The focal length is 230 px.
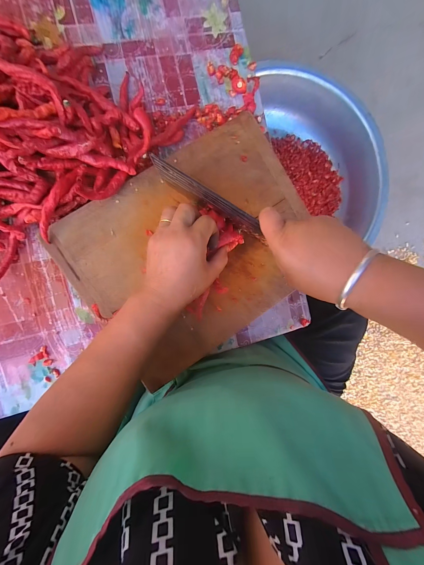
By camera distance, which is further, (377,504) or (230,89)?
(230,89)

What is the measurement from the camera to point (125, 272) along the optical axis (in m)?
0.321

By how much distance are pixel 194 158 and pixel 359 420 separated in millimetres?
346

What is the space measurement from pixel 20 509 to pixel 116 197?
1.017 feet

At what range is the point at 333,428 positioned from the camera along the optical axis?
6.93 inches

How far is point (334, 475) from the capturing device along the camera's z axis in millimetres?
142

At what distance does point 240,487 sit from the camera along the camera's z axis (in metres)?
0.129

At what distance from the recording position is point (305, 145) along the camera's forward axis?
82.0 centimetres

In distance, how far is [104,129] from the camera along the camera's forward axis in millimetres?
307

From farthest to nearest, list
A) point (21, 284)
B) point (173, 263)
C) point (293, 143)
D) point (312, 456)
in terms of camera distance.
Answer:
point (293, 143) → point (21, 284) → point (173, 263) → point (312, 456)

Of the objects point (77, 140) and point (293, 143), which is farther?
point (293, 143)

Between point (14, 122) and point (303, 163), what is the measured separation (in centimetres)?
79.5

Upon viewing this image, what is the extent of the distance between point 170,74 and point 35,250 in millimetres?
318

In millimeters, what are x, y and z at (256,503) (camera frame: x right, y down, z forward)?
(23, 114, 120)

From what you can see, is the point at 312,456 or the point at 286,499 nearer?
the point at 286,499

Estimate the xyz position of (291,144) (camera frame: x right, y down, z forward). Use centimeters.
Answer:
(27.6, -48.1, 81.4)

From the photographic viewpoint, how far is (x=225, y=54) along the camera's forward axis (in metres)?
0.350

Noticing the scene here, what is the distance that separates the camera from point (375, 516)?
0.124 meters

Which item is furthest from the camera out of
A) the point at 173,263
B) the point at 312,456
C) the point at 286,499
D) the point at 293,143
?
the point at 293,143

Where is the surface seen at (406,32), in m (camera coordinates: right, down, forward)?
(0.687, -0.886, 0.827)

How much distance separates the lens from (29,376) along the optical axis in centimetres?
32.8

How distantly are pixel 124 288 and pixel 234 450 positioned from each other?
0.240 meters

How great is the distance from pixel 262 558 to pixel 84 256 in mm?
325
